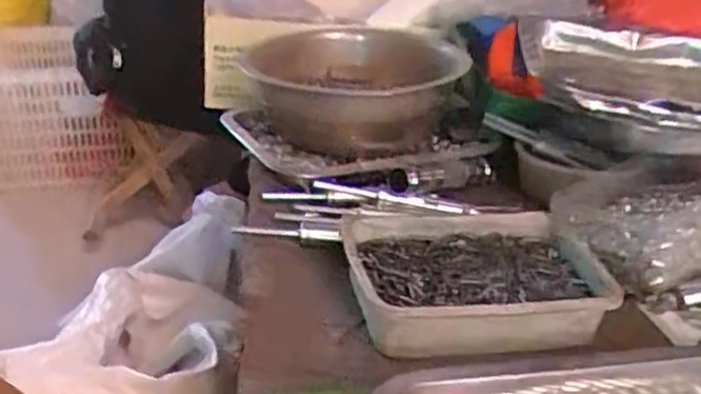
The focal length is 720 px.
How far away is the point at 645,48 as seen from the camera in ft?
2.26

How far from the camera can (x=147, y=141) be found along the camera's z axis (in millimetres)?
1670

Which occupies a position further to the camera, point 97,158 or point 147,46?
point 97,158

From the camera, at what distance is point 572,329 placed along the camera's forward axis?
18.83 inches

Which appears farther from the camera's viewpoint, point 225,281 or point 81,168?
point 81,168

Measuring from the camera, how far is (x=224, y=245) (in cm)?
113.2

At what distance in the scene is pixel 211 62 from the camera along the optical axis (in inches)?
31.69

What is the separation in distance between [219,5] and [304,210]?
1.038ft

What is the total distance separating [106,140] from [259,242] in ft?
4.24

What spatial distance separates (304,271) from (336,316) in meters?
0.05

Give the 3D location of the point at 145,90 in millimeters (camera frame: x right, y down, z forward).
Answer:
(-390, -203, 1369)

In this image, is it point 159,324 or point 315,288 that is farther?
point 159,324

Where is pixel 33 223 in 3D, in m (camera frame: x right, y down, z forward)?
(-0.807, 0.068, 1.829)

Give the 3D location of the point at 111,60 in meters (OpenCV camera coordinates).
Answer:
(-0.467, -0.266, 1.401)

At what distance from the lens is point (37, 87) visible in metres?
1.79

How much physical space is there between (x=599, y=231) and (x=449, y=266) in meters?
0.13

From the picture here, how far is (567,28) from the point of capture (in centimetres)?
70.9

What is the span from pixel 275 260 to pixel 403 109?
0.20m

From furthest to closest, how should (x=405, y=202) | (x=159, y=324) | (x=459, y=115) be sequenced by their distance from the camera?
1. (x=159, y=324)
2. (x=459, y=115)
3. (x=405, y=202)

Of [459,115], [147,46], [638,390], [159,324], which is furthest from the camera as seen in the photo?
[147,46]

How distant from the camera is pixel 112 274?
1.07 m

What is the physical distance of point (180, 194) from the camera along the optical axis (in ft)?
5.42

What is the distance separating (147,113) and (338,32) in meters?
0.71
